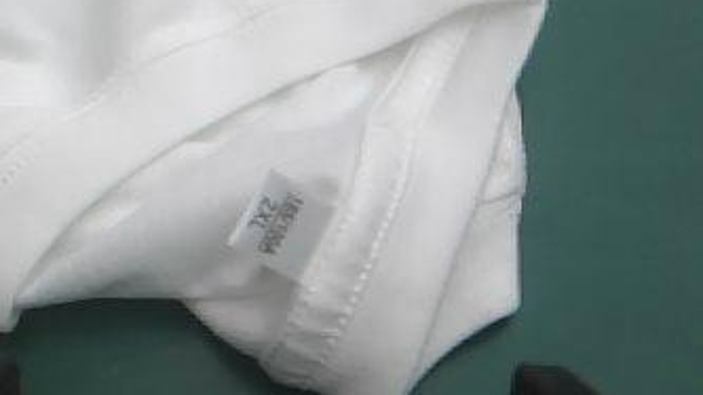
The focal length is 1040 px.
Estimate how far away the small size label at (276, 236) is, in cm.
19.0
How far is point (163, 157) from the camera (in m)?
0.220
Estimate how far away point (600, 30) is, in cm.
24.2
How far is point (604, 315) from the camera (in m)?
0.213
